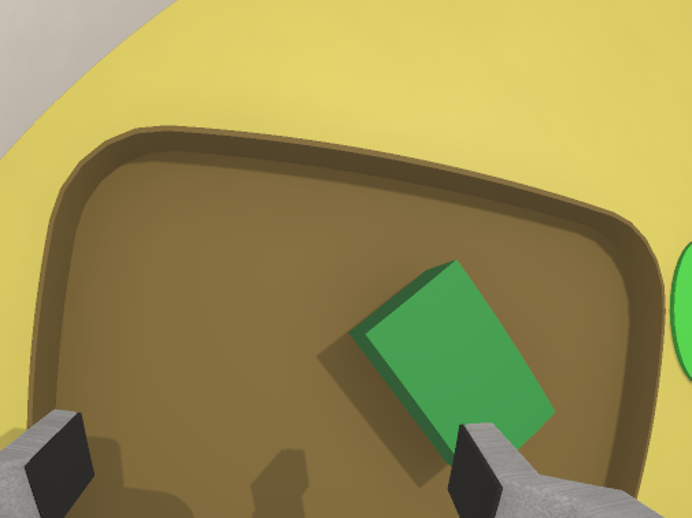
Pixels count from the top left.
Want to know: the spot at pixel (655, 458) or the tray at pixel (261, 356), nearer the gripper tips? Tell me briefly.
It's the tray.
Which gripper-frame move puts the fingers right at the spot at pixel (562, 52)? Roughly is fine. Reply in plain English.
6 inches right, 6 inches up and 6 inches forward to reach the spot at pixel (562, 52).
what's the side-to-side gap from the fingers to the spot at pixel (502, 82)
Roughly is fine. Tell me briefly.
My estimate is 4 inches right.
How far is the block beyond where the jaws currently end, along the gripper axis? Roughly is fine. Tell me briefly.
Roughly 2 inches.
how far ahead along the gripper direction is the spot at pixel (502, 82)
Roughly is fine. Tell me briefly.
5 inches along the approach axis.
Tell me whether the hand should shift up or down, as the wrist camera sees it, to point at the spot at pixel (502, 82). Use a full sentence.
Shift up, then it points at the spot at pixel (502, 82).
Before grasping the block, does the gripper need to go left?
Nope
